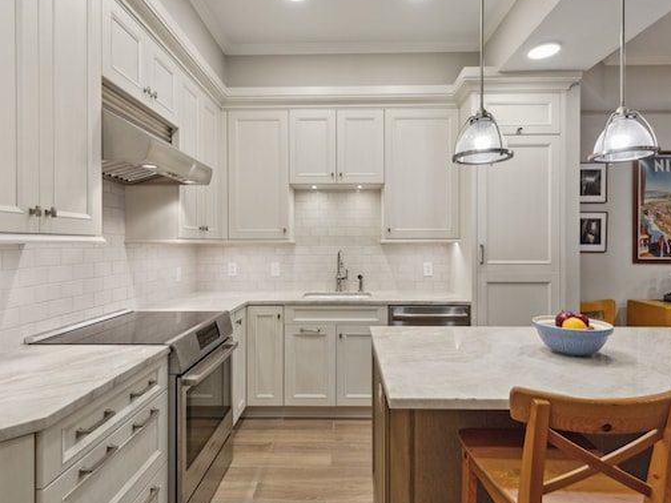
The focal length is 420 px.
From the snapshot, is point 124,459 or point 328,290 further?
point 328,290

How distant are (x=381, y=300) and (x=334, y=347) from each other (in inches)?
20.0

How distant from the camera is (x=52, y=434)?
3.60ft

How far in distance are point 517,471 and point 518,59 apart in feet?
8.40

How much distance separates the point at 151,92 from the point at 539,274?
2.77m

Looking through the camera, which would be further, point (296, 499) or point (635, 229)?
point (635, 229)

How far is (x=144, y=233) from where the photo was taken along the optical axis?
256cm

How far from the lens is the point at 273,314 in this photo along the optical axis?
3.18 m

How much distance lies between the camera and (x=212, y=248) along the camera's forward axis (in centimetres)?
374

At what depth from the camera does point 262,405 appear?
3213 millimetres

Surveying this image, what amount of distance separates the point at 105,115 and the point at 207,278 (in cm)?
212

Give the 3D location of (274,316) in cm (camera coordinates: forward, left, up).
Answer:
(318, 46, -49)

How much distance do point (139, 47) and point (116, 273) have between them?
125 centimetres

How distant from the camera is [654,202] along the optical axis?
376cm

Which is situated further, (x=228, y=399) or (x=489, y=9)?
(x=489, y=9)

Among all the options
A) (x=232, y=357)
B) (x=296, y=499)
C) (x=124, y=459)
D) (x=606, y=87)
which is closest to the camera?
(x=124, y=459)

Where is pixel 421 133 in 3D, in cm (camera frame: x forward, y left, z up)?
(338, -70, 96)

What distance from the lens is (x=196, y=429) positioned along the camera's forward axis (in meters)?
2.01

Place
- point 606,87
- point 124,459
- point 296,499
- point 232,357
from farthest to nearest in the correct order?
1. point 606,87
2. point 232,357
3. point 296,499
4. point 124,459

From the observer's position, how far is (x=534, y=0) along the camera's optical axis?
2440mm

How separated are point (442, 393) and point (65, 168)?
1.52 meters

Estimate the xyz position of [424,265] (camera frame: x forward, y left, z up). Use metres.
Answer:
(3.69, -0.78, -0.12)

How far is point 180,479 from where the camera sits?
1.82 meters
